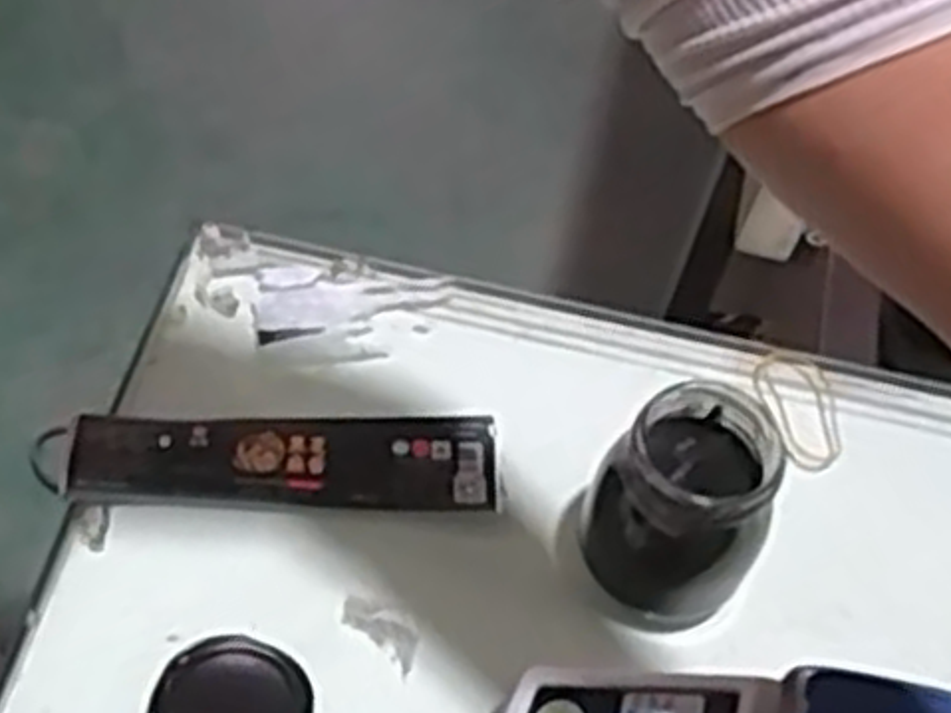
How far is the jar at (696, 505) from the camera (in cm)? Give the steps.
Endpoints: (747, 395), (620, 606)
Physical size ≈ 9.5 cm
Apparent size = √((747 − 620)² + (606 − 395)²) = 246 px
Focal length ≈ 1330 px
Depth = focal length × physical size ÷ apparent size = 1330 × 9.5 ÷ 246 = 51.4 cm
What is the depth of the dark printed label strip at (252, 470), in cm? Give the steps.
Endpoints: (67, 461), (498, 464)
Physical size ≈ 18.6 cm
Apparent size = √((498 − 67)² + (464 − 461)²) = 431 px
Depth = focal length × physical size ÷ apparent size = 1330 × 18.6 ÷ 431 = 57.4 cm
